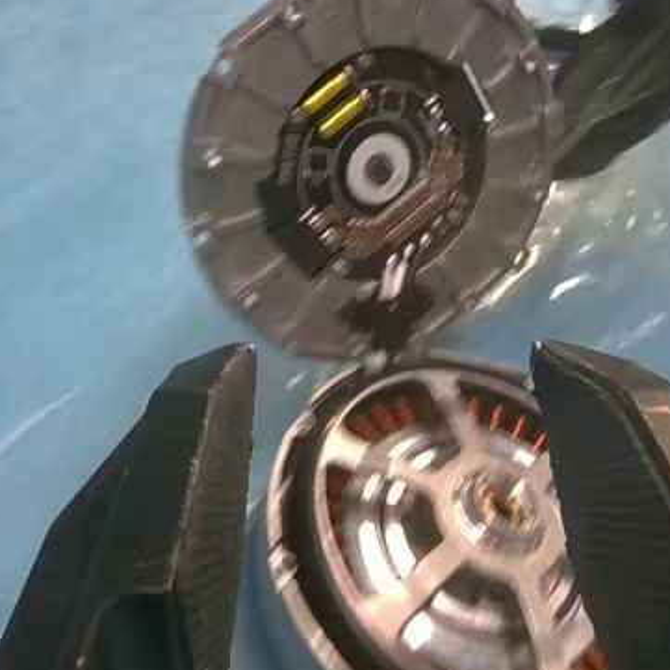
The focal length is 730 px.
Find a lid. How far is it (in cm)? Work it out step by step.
Pixel: (375, 115)
Edge pixels: (210, 279), (530, 30)
Apparent size = √((530 − 210)² + (279 − 30)²) = 405 px
True size ≈ 8.2 cm
Distance from the camera = focal length × true size ÷ apparent size = 730 × 8.2 ÷ 405 = 14.8 cm
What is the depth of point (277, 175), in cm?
14.1
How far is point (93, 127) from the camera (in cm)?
27.8
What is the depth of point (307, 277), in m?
0.158
